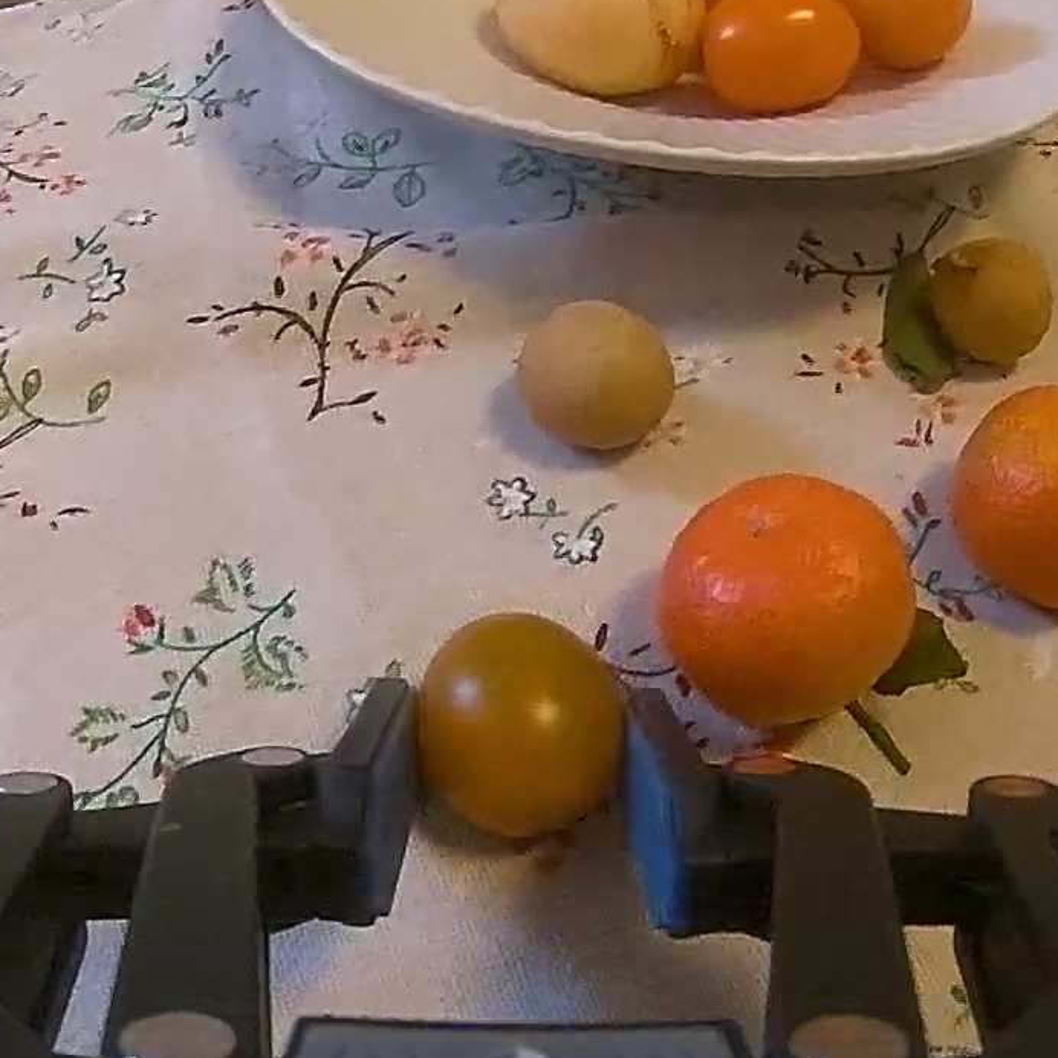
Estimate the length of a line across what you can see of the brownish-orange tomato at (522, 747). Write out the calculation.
Physical span ≈ 3.1 cm
Endpoints: (522, 613), (522, 844)
Span in pixels = 844 − 613 = 231 px
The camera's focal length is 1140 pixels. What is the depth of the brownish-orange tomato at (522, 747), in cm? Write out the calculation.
Distance = focal length × physical span / span in pixels = 1140 × 3.1 / 231 = 15.3 cm
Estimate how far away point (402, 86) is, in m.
0.21
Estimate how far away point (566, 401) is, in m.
0.20
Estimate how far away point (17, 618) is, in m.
0.18
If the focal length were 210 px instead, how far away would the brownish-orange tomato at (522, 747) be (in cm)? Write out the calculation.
Distance = focal length × physical span / span in pixels = 210 × 3.1 / 231 = 2.8 cm
